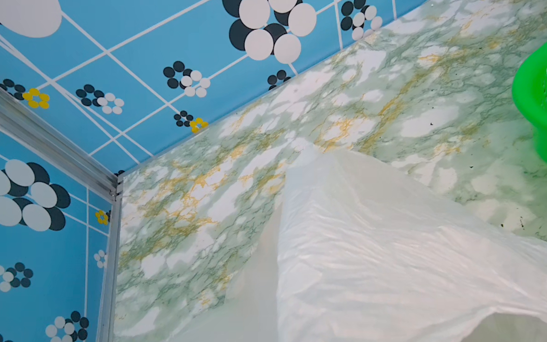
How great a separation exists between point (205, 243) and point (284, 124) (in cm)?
23.4

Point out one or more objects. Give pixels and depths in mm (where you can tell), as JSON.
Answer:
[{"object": "green mesh basket", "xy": [526, 90]}, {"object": "bag", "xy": [382, 268], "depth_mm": 110}]

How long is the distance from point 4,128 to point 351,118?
585 mm

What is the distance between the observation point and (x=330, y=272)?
0.346 feet

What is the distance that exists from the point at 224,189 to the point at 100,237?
302mm

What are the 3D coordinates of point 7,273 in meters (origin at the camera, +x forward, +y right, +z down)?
(0.457, -0.375, 0.138)

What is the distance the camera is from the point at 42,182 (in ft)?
1.91

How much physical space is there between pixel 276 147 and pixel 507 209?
336 mm

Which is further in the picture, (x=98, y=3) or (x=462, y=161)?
(x=98, y=3)

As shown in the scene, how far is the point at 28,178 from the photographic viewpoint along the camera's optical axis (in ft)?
1.84

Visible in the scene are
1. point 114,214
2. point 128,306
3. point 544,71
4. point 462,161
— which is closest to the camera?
point 544,71

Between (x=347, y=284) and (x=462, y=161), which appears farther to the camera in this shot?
(x=462, y=161)

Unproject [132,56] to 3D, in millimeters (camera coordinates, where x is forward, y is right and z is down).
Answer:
(568, -243, -185)

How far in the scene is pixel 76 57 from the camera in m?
0.55

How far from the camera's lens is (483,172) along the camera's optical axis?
36.8 cm

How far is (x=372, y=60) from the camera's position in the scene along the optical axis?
558 millimetres

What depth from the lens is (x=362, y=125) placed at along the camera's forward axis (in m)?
0.48

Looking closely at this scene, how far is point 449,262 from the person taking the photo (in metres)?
0.12
